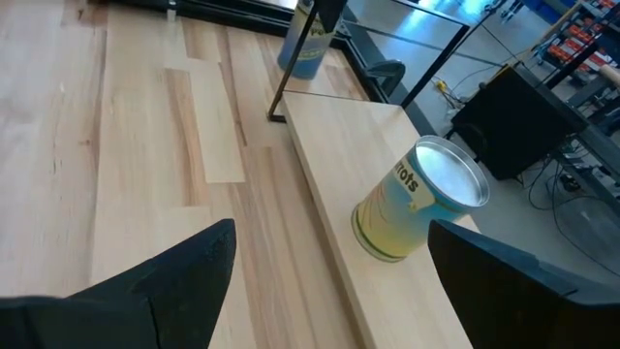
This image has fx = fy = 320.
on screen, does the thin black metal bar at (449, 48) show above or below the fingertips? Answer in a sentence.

The thin black metal bar at (449, 48) appears above the fingertips in the image.

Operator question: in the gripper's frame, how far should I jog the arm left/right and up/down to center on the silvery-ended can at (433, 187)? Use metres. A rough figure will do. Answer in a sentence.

The in-plane displacement from the gripper axis to the silvery-ended can at (433, 187) amounts to 0.08 metres to the right and 0.03 metres down.

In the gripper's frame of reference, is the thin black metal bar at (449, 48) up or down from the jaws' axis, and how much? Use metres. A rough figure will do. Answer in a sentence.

In gripper coordinates, the vertical correction needed to align with the thin black metal bar at (449, 48) is 0.07 metres up.

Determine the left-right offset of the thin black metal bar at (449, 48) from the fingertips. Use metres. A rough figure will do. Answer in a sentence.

Measured left/right from the fingertips, the thin black metal bar at (449, 48) sits 0.17 metres to the right.

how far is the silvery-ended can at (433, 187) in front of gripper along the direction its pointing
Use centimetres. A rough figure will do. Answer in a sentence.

In the gripper's forward direction, the gap from the tips to the silvery-ended can at (433, 187) measures 11 centimetres.

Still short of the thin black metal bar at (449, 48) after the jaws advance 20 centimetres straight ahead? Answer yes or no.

yes

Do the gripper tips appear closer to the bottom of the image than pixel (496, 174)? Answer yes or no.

Yes.

